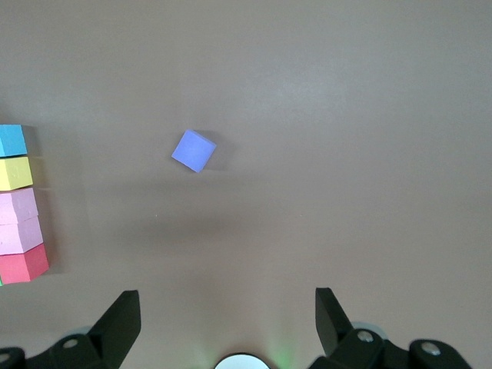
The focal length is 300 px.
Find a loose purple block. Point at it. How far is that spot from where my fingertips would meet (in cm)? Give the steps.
Where the fingertips would meet: at (228, 294), depth ≈ 16.4 cm
Loose purple block: at (193, 150), depth ≈ 55.8 cm
Ahead = object depth - fingertip depth = 55.8 - 16.4 = 39.4 cm
Right of the fingertips ≈ -9.1 cm
Down from the fingertips ≈ -12.6 cm
Total distance = √(ahead² + right² + down²) = √(39.4² + (-9.1)² + (-12.6)²) = 42.4 cm
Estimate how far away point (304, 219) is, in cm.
64.4
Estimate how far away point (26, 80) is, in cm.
59.3
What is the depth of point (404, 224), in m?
0.642
